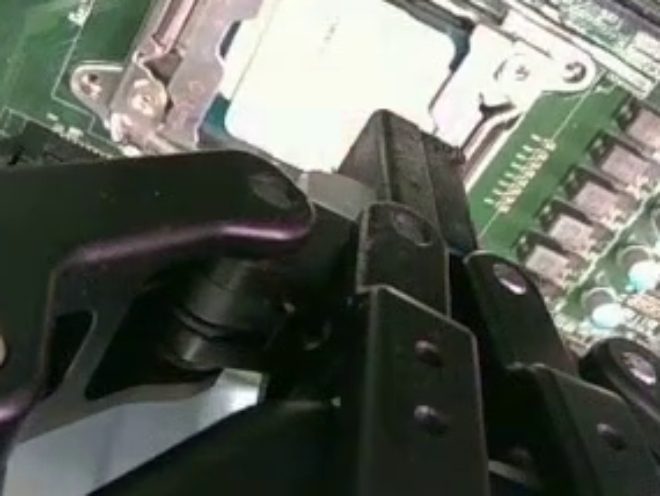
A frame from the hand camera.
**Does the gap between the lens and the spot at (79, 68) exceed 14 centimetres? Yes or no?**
yes

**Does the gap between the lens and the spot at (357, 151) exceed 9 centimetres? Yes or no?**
yes

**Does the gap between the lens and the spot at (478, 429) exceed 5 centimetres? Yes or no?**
yes

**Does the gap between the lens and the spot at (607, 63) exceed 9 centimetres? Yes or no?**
yes

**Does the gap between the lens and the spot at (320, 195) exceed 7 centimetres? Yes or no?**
yes

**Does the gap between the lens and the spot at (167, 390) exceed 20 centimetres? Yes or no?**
no

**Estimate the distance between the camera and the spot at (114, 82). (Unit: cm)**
Approximately 20.9 centimetres.

